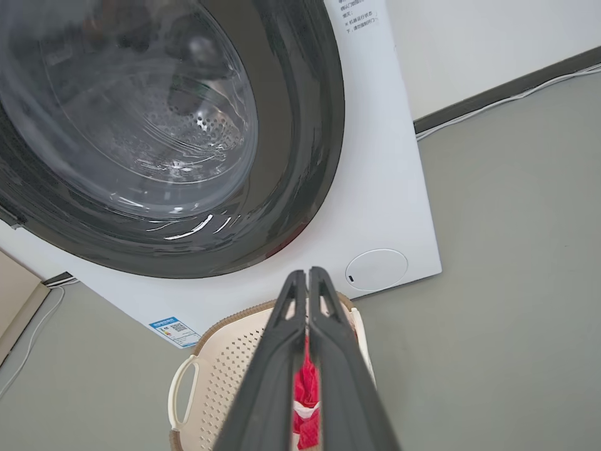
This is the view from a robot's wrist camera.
Checking the surface at (412, 367) against the surface at (485, 136), the farther from the camera turns out to be the surface at (485, 136).
The photo places the surface at (347, 67) at a depth of 0.341 m.
The distance from the camera to the surface at (72, 109) is 0.405 m.
